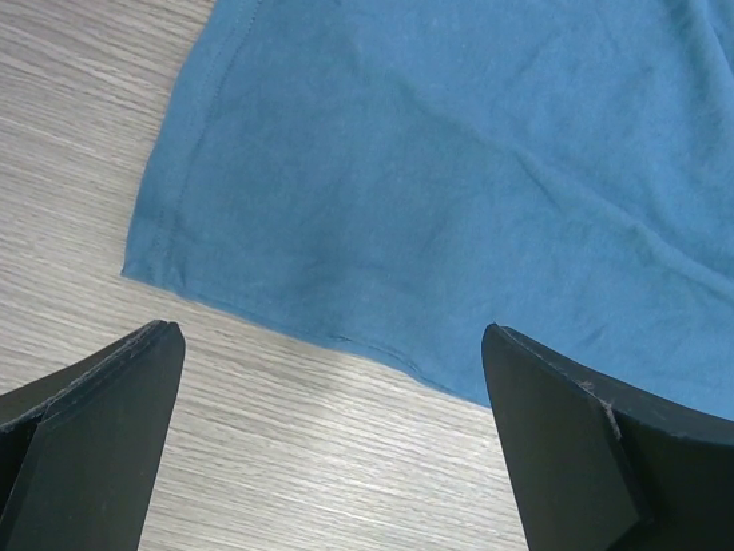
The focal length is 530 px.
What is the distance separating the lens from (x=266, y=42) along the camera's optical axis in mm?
233

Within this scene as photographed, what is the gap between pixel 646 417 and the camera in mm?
83

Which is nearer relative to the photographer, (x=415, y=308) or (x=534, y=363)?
(x=534, y=363)

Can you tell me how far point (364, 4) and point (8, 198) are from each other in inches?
7.19

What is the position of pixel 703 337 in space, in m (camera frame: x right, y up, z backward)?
(0.167, -0.031, -0.266)

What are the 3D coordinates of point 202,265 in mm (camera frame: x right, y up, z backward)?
(-76, 5, -238)

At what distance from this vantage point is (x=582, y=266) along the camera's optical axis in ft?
0.84

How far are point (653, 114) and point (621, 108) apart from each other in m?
0.02

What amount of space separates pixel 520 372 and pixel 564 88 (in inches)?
6.98

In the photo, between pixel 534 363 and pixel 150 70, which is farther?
pixel 150 70

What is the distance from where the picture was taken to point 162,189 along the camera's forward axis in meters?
0.23

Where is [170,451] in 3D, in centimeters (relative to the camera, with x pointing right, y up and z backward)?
(-9.3, -8.3, -24.3)

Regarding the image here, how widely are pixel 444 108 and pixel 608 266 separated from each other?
0.11 metres

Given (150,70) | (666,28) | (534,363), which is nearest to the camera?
(534,363)

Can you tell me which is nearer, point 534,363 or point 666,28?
point 534,363

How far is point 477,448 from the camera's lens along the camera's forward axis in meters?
0.26

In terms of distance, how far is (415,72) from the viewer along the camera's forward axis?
0.24 metres

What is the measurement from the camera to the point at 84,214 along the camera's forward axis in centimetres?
23.0

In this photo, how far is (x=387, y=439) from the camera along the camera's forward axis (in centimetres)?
25.4

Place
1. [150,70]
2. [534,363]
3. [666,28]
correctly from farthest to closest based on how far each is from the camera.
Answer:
[666,28] > [150,70] > [534,363]

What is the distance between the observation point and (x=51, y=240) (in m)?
0.23

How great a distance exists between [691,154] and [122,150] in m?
0.27

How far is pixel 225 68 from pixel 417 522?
23.3 cm
